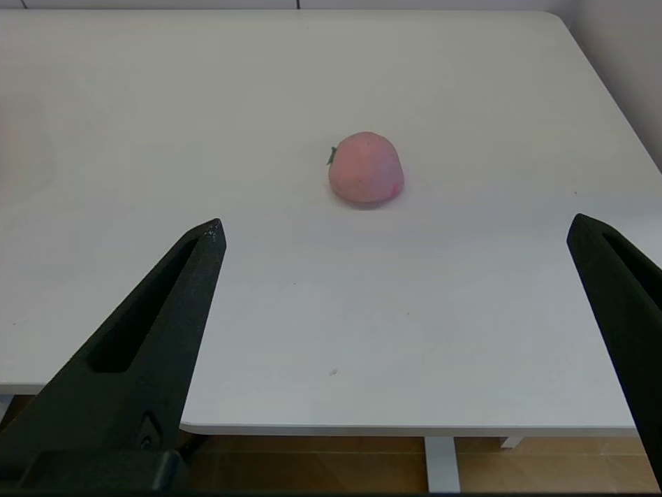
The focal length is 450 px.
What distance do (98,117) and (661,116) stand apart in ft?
2.04

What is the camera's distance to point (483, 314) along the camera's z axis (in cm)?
33.4

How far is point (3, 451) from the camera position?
6.5 centimetres

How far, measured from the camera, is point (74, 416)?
69 millimetres

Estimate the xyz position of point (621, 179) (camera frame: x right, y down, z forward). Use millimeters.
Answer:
(282, -67, 420)

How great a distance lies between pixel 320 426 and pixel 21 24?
29.23 inches

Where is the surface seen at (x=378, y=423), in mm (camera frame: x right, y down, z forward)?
(31, 111, 286)

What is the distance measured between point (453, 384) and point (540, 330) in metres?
0.08

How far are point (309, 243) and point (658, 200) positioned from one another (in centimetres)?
32.4

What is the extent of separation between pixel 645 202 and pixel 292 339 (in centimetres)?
34.3

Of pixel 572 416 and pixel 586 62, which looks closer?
pixel 572 416

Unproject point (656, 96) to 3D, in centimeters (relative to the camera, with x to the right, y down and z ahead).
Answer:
(35.9, -16.8, 47.6)

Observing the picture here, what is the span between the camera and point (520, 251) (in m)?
0.37

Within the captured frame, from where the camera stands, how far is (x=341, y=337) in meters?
0.33

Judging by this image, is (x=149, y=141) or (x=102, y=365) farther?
(x=149, y=141)

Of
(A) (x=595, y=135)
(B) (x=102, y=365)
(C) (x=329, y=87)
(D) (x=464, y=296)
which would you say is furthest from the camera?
(C) (x=329, y=87)

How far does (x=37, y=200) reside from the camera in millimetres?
437

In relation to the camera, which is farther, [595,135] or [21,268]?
[595,135]

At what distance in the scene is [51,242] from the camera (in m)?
0.40

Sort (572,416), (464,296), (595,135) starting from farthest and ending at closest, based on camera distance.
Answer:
1. (595,135)
2. (464,296)
3. (572,416)

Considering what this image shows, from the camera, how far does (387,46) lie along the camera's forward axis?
0.60 meters

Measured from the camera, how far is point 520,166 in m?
0.44

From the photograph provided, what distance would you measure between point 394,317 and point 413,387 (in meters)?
0.06
